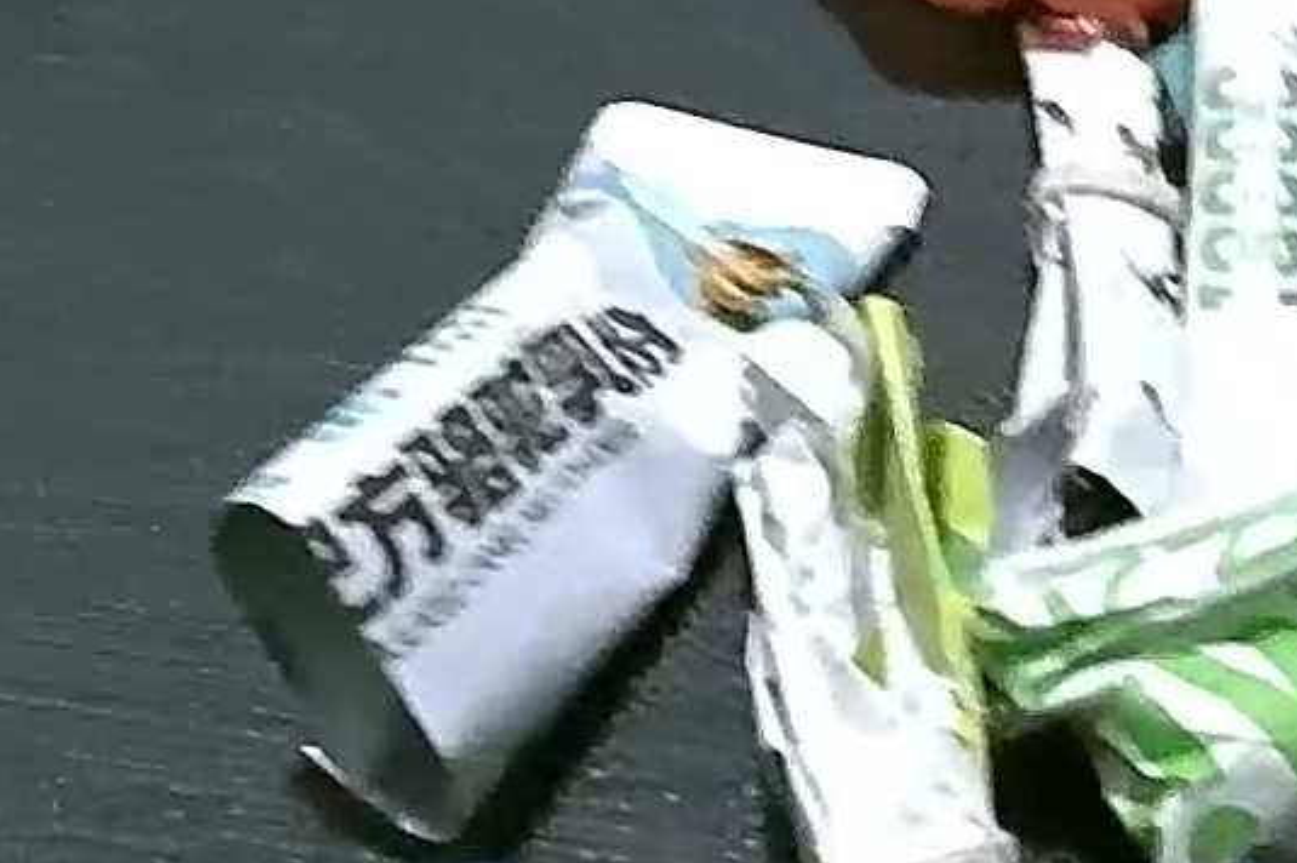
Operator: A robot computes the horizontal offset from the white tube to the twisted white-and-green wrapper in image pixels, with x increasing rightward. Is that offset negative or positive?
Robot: negative
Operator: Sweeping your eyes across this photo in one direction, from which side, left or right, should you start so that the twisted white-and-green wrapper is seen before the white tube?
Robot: left
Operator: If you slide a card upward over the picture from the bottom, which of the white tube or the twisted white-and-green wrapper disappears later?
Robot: the white tube
